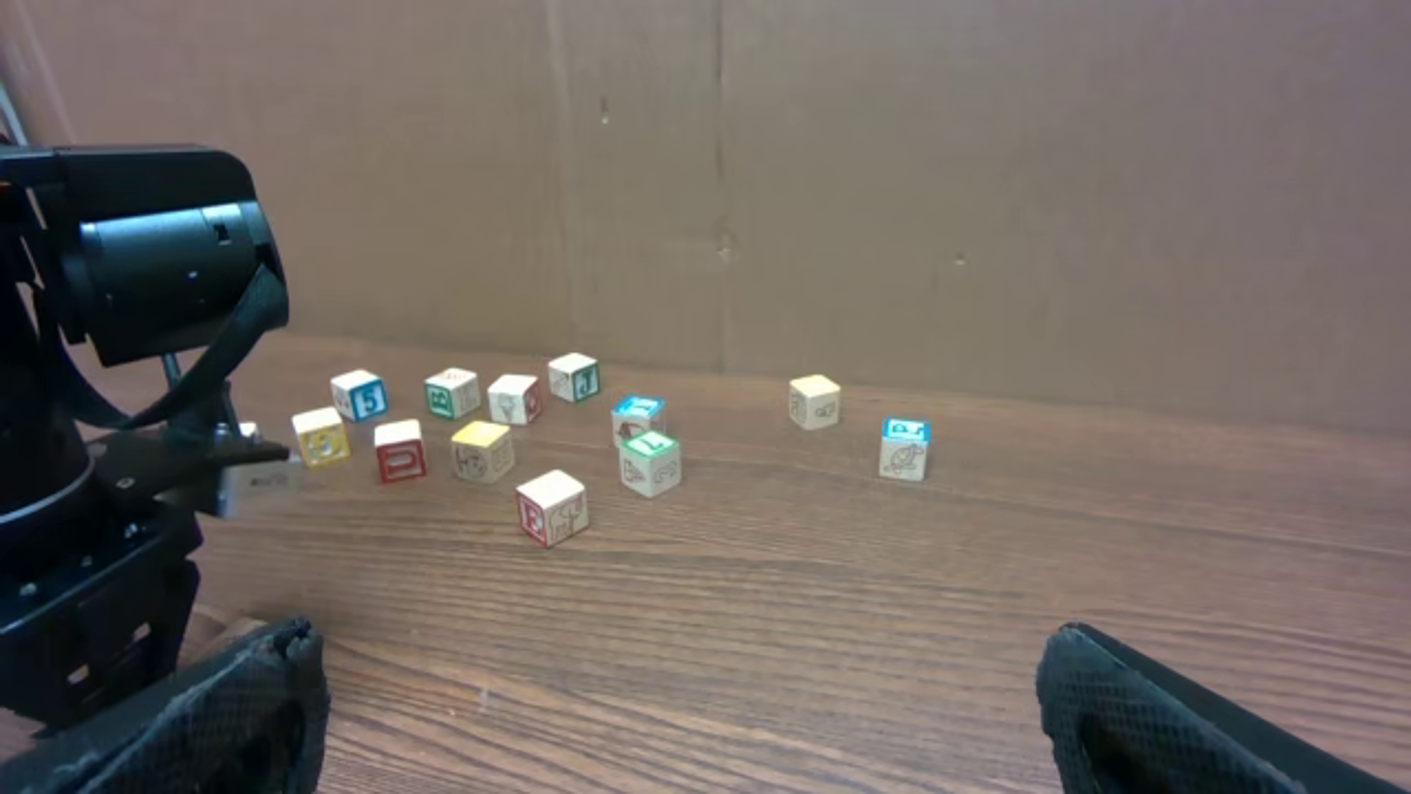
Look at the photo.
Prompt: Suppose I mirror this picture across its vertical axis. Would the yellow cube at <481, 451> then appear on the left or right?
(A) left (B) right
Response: B

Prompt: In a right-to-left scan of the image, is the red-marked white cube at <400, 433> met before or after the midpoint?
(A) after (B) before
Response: A

